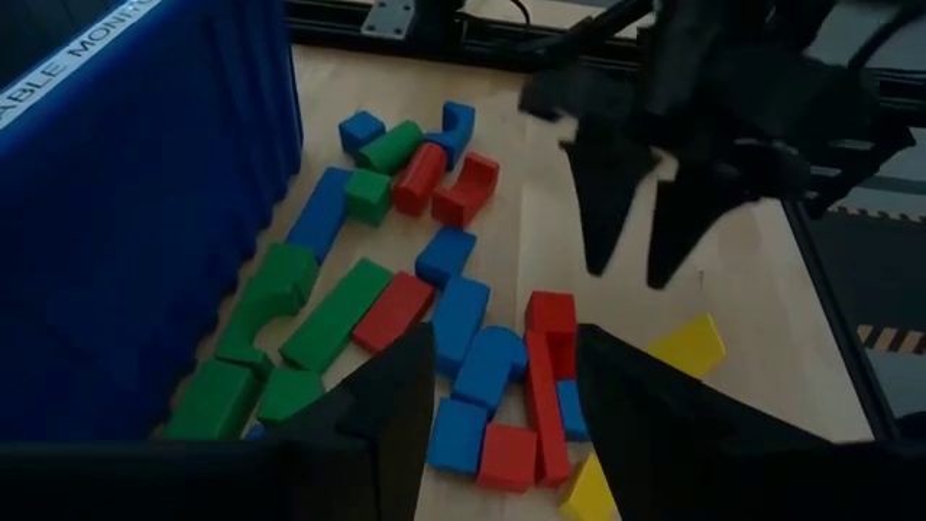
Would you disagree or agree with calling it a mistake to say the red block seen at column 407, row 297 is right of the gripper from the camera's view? agree
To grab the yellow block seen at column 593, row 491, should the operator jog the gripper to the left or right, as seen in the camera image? right
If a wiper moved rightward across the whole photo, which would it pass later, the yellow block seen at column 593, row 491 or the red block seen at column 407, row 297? the yellow block
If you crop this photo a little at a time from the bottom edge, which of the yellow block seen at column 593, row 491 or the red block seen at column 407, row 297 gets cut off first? the yellow block
